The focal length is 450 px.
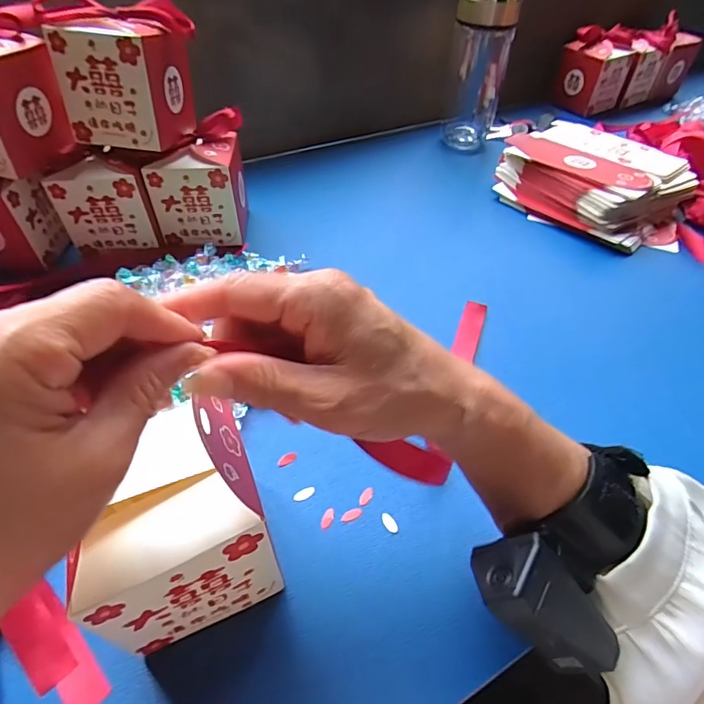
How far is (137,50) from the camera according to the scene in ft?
1.180

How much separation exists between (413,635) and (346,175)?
0.587m

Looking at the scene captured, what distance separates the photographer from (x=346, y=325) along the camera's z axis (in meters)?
0.171

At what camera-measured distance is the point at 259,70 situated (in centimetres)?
58.7

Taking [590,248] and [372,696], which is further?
[590,248]

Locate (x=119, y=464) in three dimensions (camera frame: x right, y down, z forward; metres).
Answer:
(-0.074, 0.036, 0.143)

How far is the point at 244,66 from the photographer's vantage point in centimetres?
57.9

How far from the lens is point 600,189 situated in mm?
500

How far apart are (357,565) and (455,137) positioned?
645mm

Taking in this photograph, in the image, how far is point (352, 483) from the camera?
0.307m

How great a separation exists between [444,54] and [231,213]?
414mm

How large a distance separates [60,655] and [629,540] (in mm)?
286

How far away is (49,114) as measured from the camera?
390 mm

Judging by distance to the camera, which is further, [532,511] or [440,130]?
[440,130]

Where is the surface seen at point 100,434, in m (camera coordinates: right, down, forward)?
(-0.077, 0.025, 0.139)

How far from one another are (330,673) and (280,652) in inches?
1.10

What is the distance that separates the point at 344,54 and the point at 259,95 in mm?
129

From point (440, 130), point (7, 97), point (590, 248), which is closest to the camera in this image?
point (7, 97)

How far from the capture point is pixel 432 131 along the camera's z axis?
698mm

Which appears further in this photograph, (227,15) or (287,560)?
(227,15)

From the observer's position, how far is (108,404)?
0.144 m

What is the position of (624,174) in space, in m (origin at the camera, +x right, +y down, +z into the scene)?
(0.317, -0.206, 0.527)

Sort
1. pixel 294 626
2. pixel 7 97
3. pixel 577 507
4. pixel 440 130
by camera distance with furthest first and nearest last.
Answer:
pixel 440 130
pixel 7 97
pixel 294 626
pixel 577 507
